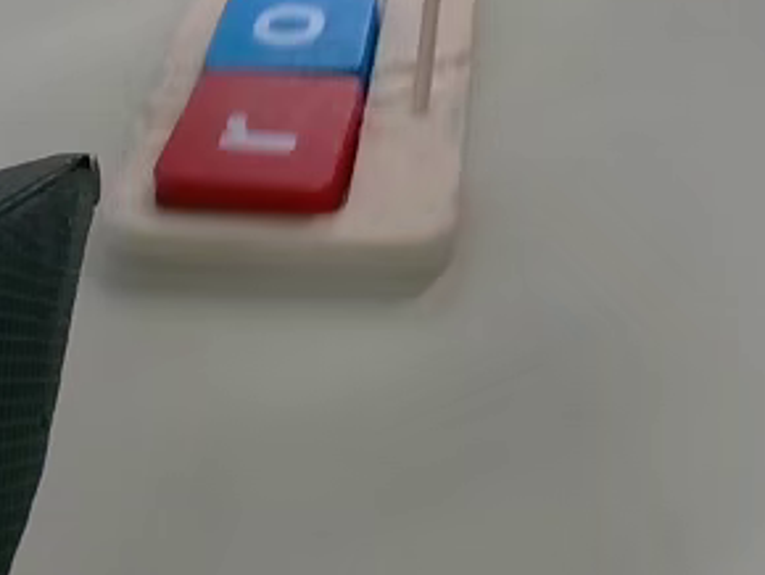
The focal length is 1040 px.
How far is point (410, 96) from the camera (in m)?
0.197
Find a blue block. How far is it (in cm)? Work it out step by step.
Location: (278, 25)
Edge pixels: (220, 21), (375, 33)
Span in the image = √((375 - 220)² + (33 - 21)²) = 155 px
Real span ≈ 3.2 cm
Depth = focal length × real span / span in the image = 1040 × 3.2 / 155 = 21.5 cm
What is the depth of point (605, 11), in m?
0.229
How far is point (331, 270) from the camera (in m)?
0.172
